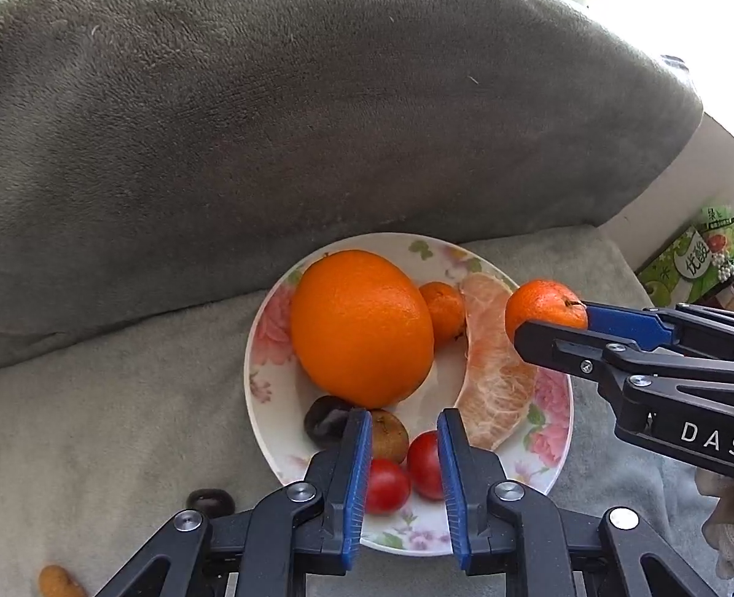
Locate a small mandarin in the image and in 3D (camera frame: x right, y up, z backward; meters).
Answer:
[443,308], at (0.042, -0.005, -0.202)

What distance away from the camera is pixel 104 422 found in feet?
0.53

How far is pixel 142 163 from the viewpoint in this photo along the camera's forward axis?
11.4 cm

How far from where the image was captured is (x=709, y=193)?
0.42 meters

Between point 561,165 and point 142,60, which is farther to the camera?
point 561,165

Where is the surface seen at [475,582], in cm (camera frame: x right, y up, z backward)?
(5.4, -15.0, -15.2)

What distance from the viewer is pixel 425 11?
115mm

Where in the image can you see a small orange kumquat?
[62,588]

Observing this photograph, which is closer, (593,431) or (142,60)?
(142,60)

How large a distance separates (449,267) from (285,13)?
17.8 centimetres

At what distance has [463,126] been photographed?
0.586ft

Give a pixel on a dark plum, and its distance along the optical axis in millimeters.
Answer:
[327, 419], 162 millimeters

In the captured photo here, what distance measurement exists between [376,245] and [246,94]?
129 millimetres

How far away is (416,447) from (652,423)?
0.363ft

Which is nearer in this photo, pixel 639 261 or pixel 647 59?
pixel 647 59

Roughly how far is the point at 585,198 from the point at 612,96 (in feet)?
0.40

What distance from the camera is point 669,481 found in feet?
0.64

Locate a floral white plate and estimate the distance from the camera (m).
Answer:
[274, 443], 0.153 m

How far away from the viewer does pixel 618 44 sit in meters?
0.15

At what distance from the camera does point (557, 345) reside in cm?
13.3

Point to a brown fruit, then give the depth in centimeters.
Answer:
(391, 437), 16.7 centimeters

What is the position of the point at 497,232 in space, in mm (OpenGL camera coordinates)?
(105, 55, -291)
